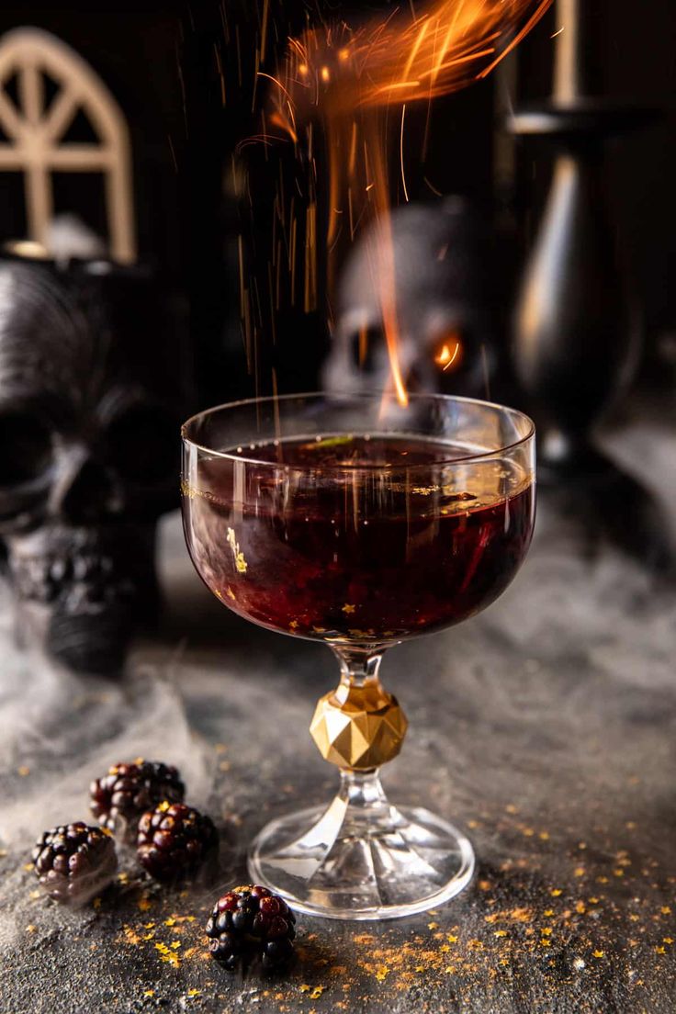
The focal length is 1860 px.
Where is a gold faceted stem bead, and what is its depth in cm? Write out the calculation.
Position in the image: (359, 726)
Opposite edges: (310, 730), (407, 721)
Size in pixels = sqrt((407 - 310)^2 + (730 - 721)^2) = 97 px
True size: about 2.5 cm
Depth = focal length * true size / size in pixels = 1860 * 2.5 / 97 = 47.9 cm
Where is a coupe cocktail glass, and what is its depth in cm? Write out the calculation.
Position in the image: (360, 588)
Opposite edges: (355, 398), (364, 917)
Size in pixels = sqrt((364 - 355)^2 + (917 - 398)^2) = 519 px
True size: about 12.9 cm
Depth = focal length * true size / size in pixels = 1860 * 12.9 / 519 = 46.2 cm
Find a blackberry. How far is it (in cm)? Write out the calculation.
Position in the image: (133, 794)
Opposite edges: (94, 815), (177, 771)
Size in pixels = sqrt((177 - 94)^2 + (815 - 771)^2) = 94 px
True size: about 2.6 cm
Depth = focal length * true size / size in pixels = 1860 * 2.6 / 94 = 51.4 cm
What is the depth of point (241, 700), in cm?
58.6
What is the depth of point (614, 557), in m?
0.69
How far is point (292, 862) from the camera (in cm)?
48.7
